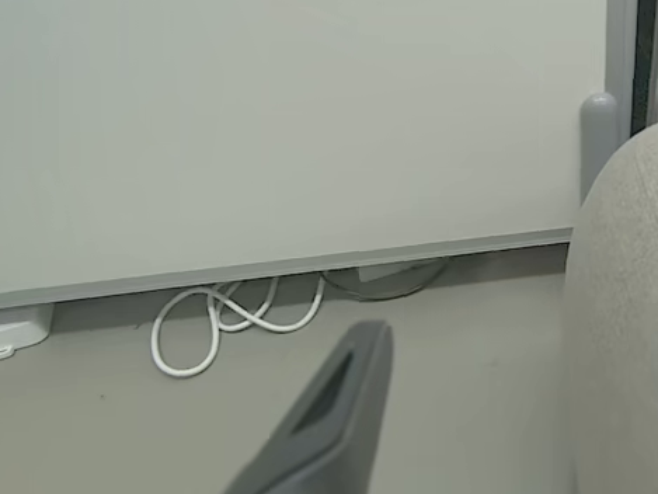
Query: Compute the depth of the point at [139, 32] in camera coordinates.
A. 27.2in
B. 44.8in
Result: A. 27.2in
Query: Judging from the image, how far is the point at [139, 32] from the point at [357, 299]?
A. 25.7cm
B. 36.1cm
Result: B. 36.1cm
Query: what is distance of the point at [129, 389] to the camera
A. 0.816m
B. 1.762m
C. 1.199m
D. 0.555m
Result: A. 0.816m
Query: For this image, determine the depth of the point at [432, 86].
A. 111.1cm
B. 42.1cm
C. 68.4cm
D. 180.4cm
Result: C. 68.4cm
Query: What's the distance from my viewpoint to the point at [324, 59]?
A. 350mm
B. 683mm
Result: B. 683mm
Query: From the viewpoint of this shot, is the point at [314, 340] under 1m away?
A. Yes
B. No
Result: A. Yes
